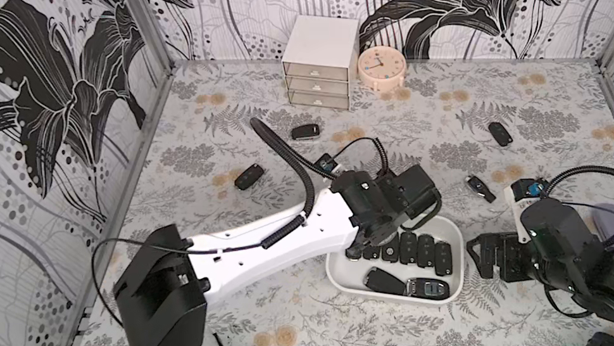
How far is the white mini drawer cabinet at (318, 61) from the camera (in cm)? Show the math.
Actual span ≈ 16.8 cm
Edges: (282, 57), (355, 65)
Apparent span = √((355 - 282)² + (65 - 57)²) = 73 px
Focal length ≈ 460 px
Distance from the camera = focal length × actual span / apparent span = 460 × 16.8 / 73 = 105.9 cm
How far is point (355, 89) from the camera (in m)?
1.179
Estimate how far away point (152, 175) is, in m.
1.025
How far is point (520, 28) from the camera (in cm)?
120.6
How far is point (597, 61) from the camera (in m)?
1.263
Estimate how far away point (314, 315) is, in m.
0.832
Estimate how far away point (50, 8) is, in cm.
81.9
